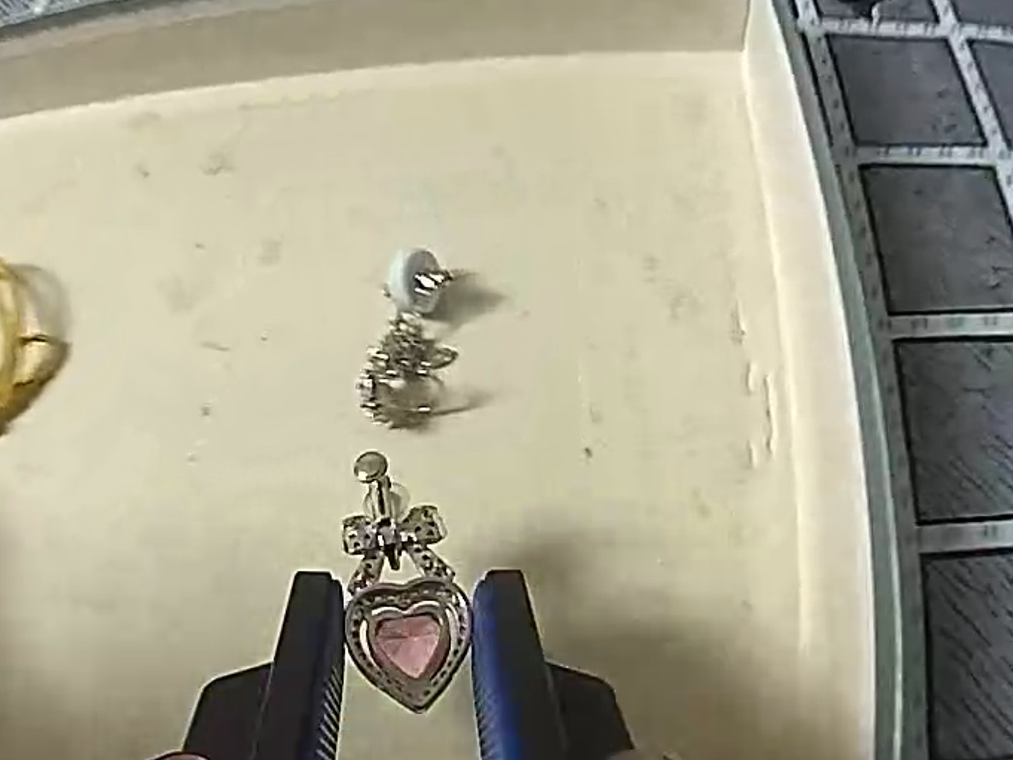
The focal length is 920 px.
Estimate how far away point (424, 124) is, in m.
0.21
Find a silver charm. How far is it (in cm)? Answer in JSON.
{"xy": [405, 368], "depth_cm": 17.7}
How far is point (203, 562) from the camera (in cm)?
16.7
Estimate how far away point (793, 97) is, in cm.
15.5
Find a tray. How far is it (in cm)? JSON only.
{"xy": [206, 173], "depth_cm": 21.5}
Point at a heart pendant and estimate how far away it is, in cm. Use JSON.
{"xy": [405, 635], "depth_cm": 12.5}
